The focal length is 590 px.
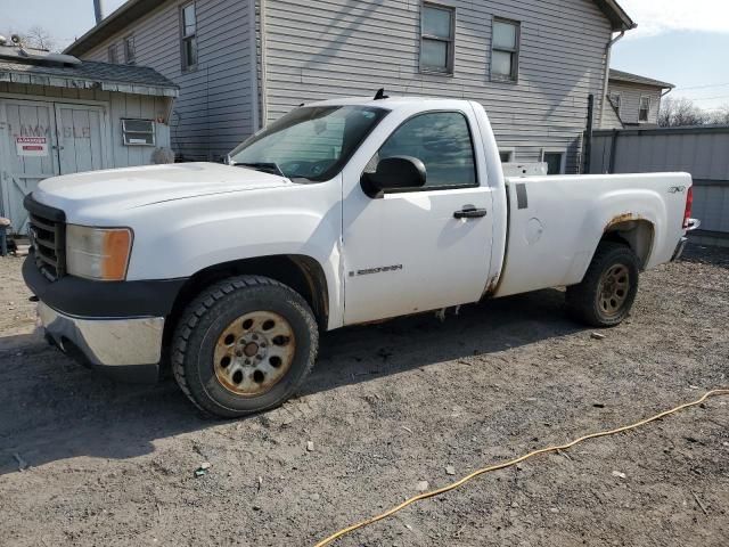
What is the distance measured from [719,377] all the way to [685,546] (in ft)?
7.64

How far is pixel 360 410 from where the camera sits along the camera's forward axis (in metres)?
3.78

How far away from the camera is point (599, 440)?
3.46m

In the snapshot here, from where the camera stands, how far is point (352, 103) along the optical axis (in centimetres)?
445

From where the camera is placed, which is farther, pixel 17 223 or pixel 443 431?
pixel 17 223

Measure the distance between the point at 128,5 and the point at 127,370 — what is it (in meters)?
13.1

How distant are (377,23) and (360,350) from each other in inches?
352

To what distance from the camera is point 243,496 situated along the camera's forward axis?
2838mm

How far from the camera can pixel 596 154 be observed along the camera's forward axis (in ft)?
50.4

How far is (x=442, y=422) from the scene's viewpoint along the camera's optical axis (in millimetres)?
3639

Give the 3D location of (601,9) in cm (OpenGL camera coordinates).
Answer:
(622, 691, -1552)

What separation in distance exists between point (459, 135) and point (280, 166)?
135 cm

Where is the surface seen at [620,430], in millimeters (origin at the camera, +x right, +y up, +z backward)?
(1540, -943, -3568)

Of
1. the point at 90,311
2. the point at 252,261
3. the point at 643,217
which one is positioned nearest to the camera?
the point at 90,311

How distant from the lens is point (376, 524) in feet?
8.70

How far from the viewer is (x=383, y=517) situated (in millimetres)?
2699

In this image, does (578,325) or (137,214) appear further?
(578,325)

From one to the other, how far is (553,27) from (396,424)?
14.0 metres

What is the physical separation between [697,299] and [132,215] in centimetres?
642

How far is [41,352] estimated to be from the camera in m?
4.59

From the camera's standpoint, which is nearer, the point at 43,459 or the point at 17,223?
the point at 43,459

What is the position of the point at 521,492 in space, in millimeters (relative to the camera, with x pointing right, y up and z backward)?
(774, -1084, -2930)

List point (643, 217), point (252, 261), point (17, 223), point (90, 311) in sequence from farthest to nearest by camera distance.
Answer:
point (17, 223), point (643, 217), point (252, 261), point (90, 311)
